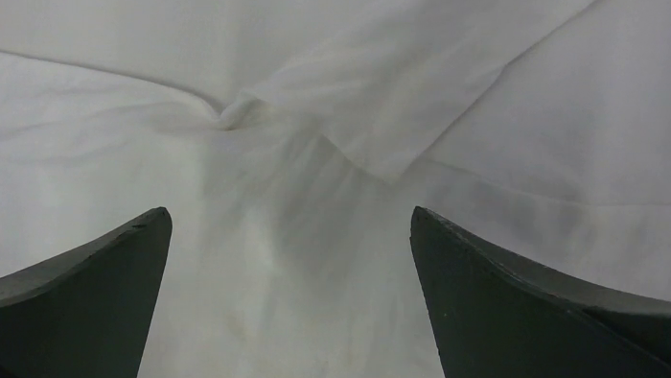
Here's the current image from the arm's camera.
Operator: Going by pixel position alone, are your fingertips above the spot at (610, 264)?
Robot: yes
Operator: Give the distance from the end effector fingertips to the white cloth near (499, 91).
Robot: ~8.9 cm
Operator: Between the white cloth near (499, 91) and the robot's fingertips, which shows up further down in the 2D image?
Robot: the robot's fingertips
